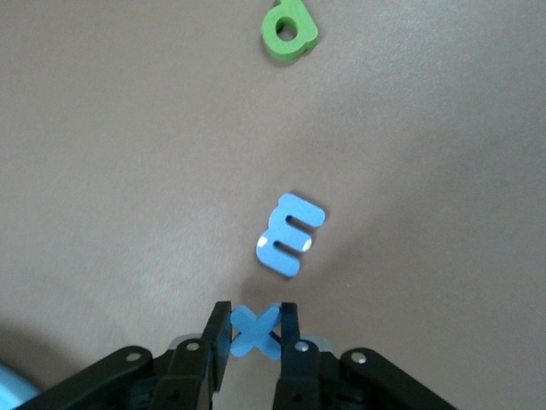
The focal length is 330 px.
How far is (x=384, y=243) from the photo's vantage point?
0.538ft

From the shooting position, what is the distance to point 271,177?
0.169 m

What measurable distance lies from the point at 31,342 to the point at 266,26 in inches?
8.44

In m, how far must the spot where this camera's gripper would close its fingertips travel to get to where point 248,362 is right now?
0.022

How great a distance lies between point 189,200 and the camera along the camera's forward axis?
174 mm

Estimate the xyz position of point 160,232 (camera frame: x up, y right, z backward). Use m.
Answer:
(-0.013, -0.061, -0.176)

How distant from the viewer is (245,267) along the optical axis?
172mm

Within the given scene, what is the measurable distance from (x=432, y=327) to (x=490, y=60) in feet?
0.432

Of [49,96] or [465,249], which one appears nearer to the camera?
[465,249]

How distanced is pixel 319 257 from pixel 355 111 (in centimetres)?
7.5

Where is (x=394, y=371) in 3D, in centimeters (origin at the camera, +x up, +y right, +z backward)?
(-5.1, 3.7, -10.3)

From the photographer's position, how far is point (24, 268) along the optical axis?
186 millimetres

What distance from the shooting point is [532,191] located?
0.156 meters

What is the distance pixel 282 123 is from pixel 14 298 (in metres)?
0.181

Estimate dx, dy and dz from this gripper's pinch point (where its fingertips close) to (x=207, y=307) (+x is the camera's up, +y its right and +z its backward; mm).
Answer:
(10, -26, -11)

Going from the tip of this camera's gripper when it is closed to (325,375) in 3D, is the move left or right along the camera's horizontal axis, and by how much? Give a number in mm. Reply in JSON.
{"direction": "right", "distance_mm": 27}

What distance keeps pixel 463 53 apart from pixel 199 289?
6.93 inches

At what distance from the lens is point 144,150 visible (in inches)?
6.92

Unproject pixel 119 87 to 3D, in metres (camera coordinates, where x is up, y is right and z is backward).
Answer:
(0.065, -0.083, -0.176)

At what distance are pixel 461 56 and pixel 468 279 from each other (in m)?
0.107

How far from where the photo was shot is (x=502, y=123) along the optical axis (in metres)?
0.156

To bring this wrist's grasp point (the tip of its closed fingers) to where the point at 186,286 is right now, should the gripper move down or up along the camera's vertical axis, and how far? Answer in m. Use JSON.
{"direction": "up", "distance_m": 0.021}

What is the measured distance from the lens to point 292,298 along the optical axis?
17.0cm
